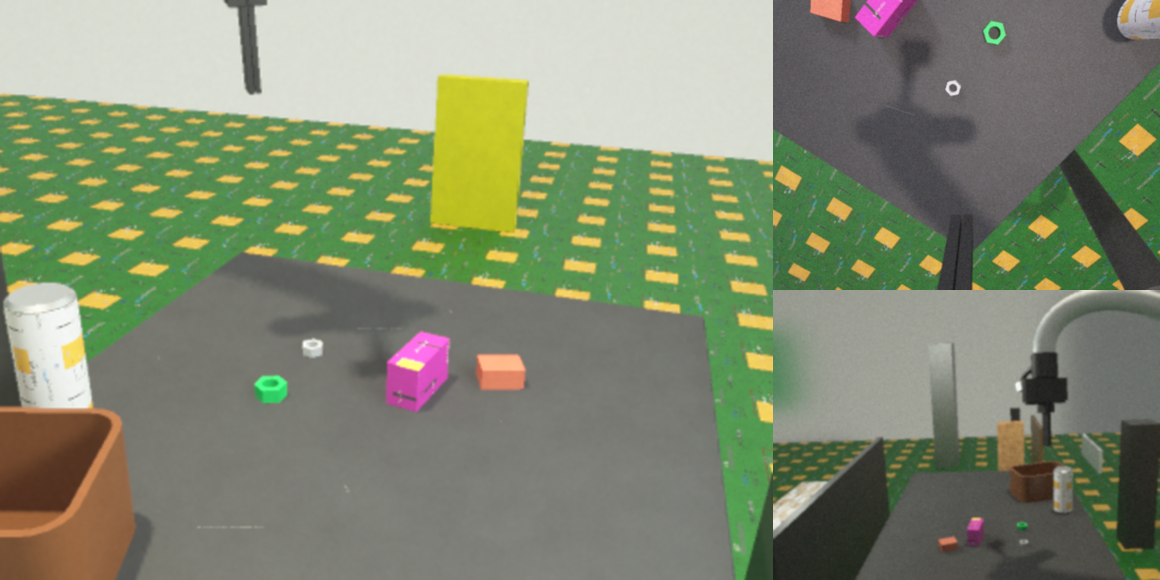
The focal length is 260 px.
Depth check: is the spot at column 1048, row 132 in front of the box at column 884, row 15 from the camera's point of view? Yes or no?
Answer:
No
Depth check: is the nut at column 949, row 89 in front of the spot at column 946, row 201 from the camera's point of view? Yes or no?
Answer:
Yes
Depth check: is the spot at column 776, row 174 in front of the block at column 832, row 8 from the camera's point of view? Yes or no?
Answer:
No
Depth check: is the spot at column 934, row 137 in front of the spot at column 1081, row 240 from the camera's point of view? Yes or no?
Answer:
Yes
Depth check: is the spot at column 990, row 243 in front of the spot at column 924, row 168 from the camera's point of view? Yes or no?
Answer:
No
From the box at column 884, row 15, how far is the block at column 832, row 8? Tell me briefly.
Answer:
83 mm or so.
